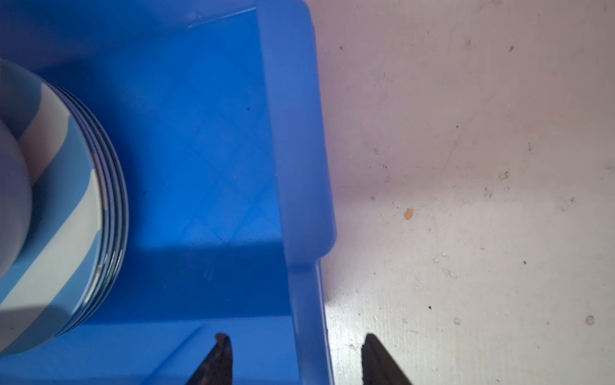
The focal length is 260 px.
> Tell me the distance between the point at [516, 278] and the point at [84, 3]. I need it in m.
0.326 m
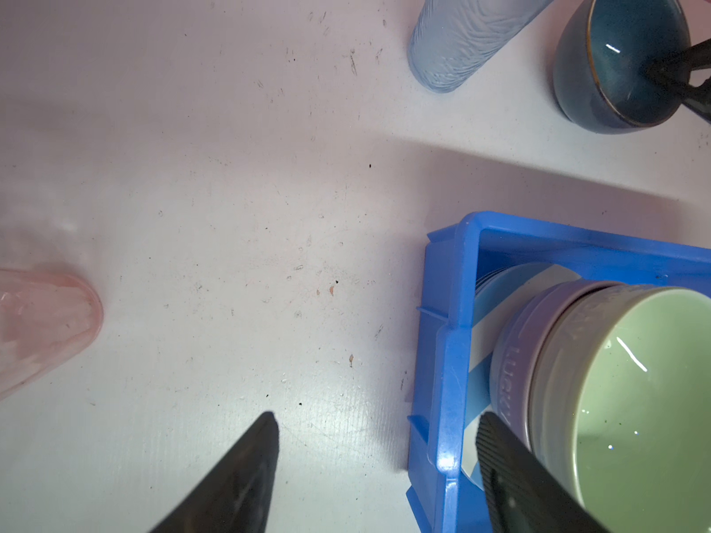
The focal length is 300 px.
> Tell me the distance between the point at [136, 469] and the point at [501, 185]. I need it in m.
0.404 m
